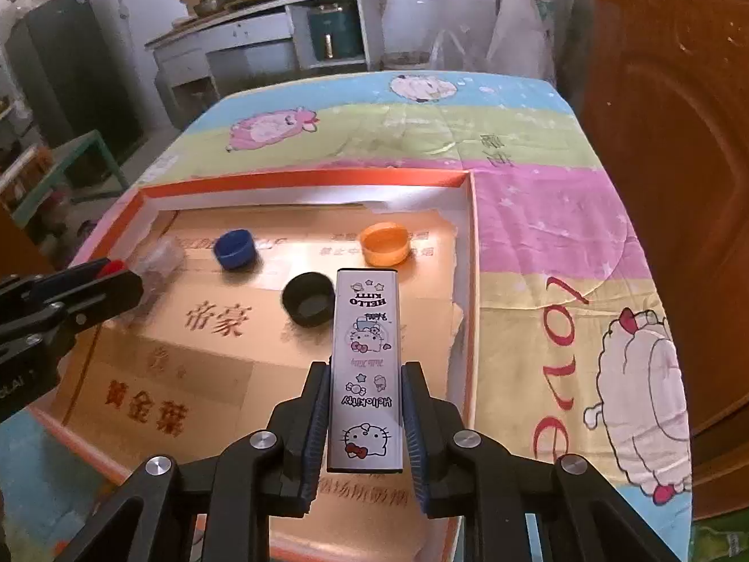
1. Determine whether the white Hello Kitty box at x=365, y=365 is wider than 4 cm.
Options: Yes | No
No
